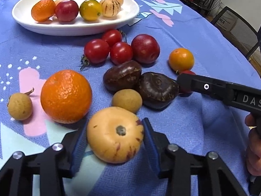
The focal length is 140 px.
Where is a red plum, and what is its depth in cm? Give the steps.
Location: (145, 48)
Edge pixels: (142, 34), (148, 64)
Span in pixels = √((148 - 142)² + (64 - 34)²) = 31 px
Physical span ≈ 4.0 cm
Depth = focal length · physical span / span in pixels = 140 · 4.0 / 31 = 18.1 cm
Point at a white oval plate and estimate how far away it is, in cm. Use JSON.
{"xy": [74, 30], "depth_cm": 16.5}
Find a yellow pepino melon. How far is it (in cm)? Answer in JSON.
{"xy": [114, 138], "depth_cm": 9.2}
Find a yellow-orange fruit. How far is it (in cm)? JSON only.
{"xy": [181, 60], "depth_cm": 17.1}
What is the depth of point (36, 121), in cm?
11.4
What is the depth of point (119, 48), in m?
0.163
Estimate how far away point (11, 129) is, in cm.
10.1
